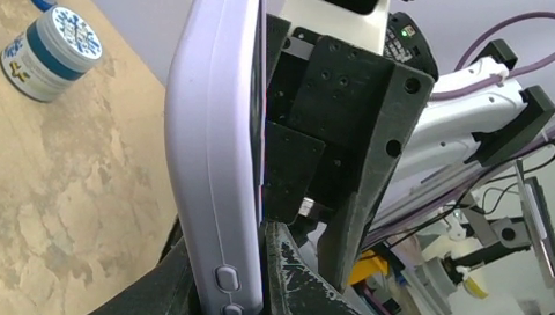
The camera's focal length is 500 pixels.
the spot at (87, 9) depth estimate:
26 inches
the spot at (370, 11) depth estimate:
10 inches
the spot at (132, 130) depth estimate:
23 inches
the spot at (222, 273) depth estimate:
3 inches
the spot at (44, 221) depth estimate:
16 inches
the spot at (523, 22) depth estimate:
28 inches
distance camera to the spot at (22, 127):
17 inches
